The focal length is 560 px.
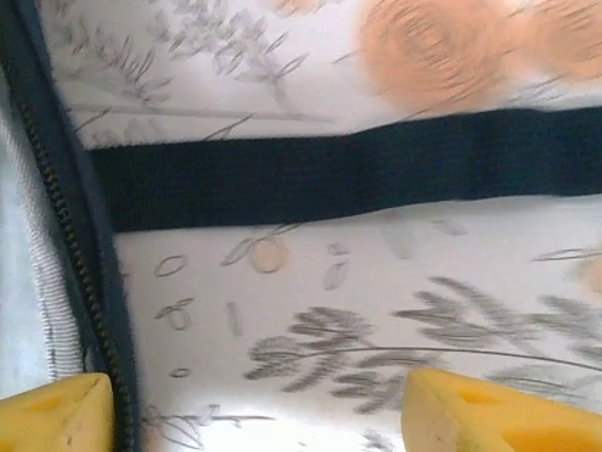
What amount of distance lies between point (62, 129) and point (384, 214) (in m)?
0.085

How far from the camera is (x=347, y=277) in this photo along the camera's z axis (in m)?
0.149

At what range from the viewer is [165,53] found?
0.513 feet

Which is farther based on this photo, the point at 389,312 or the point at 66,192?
the point at 389,312

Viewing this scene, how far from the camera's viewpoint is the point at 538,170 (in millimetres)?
153

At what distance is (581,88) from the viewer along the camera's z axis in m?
0.160

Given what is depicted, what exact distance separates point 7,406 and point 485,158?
12.5 centimetres

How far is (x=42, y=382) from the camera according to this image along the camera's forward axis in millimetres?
140

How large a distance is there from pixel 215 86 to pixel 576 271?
10.9 centimetres

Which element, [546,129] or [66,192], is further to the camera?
[546,129]

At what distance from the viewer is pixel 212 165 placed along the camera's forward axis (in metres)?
0.151

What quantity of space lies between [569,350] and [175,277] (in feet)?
0.336

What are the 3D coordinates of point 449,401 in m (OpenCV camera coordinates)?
(0.020, 0.024, 0.081)

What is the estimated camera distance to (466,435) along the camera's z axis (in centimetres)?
7.3

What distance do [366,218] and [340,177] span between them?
1.3 cm

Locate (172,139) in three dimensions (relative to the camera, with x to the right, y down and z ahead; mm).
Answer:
(-36, -24, 152)

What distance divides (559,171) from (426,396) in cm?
9.2

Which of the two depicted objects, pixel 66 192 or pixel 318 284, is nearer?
pixel 66 192

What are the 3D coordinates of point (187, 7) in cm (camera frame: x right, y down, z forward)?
(-3.4, -6.4, 15.9)

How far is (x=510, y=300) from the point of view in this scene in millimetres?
151

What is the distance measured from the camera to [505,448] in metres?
0.069
